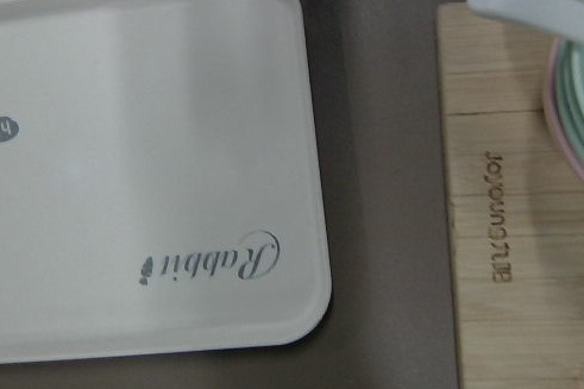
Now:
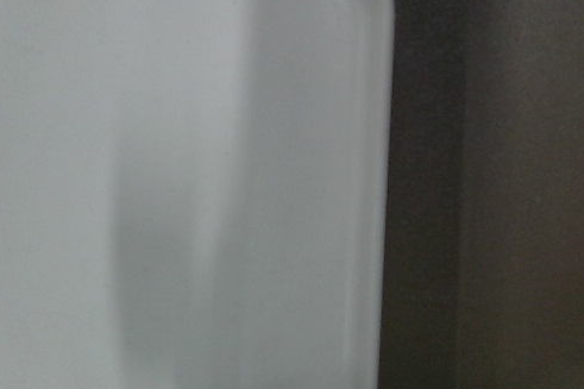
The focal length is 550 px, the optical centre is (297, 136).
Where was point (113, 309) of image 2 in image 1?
[213, 236]
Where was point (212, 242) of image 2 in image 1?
[264, 191]
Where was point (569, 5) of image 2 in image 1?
[443, 39]
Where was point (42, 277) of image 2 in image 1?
[171, 224]
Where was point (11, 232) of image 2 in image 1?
[150, 201]
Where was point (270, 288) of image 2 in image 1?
[300, 213]
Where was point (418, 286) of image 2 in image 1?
[380, 200]
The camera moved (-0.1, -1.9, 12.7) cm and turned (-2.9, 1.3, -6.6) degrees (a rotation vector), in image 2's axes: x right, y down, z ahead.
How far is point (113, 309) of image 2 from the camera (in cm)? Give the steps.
In image 1: (213, 236)
Lens distortion: small
Corrected for the turn = (213, 236) rotated by (2.9, -1.3, 6.6) degrees = (192, 197)
Disparity in y = 197 - 309 = -112 px
Pixels from centre = 197 - 136 = 61 px
Depth = (focal length × move down - pixels from centre × move ahead) / disparity = (550 × (-1.9) - 61 × 12.7) / (-112) = (-1045 - 774.7) / (-112) = -1819.7 / (-112) = 16.2 cm
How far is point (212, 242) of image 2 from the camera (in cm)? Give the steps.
In image 1: (264, 191)
Lens distortion: small
Corrected for the turn = (264, 191) rotated by (2.9, -1.3, 6.6) degrees = (247, 158)
Disparity in y = 158 - 242 = -84 px
Pixels from centre = 158 - 136 = 22 px
Depth = (focal length × move down - pixels from centre × move ahead) / disparity = (550 × (-1.9) - 22 × 12.7) / (-84) = (-1045 - 279.4) / (-84) = -1324.4 / (-84) = 15.8 cm
